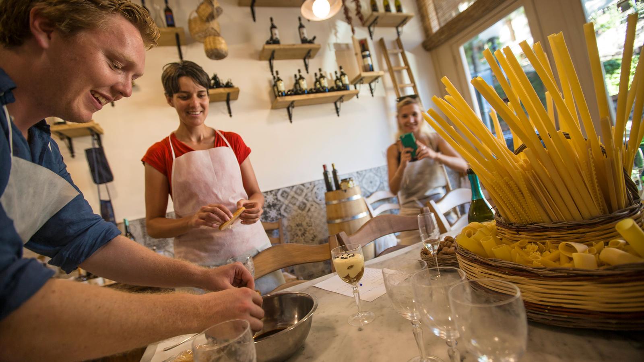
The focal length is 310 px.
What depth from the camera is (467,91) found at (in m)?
3.79

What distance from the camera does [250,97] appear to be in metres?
3.20

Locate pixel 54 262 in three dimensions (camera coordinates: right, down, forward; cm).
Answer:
(-77, 23, 88)

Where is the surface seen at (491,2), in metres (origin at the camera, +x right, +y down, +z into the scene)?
(1.75, -1.84, 3.15)

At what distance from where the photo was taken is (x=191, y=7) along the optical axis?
3094 mm

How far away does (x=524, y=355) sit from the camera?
55cm

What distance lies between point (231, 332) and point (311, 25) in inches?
142

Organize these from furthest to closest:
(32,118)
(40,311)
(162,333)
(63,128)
(63,128) → (32,118) → (162,333) → (40,311)

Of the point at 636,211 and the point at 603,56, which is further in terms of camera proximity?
the point at 603,56

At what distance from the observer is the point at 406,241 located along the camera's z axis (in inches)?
77.1

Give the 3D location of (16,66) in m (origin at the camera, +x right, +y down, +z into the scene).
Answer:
(-0.73, -0.27, 0.73)

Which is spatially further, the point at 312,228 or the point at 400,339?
the point at 312,228

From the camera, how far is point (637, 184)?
1334 millimetres

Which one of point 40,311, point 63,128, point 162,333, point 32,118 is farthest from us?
point 63,128

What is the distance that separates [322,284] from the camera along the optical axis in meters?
1.14

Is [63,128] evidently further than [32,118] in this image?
Yes

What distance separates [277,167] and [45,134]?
7.73ft

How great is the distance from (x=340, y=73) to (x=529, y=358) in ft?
10.9

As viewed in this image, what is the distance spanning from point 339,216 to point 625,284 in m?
2.06

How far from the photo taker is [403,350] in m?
0.63

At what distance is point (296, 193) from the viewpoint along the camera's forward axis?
3197mm

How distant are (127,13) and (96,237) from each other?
2.17 feet

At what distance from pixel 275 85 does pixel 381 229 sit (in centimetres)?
221
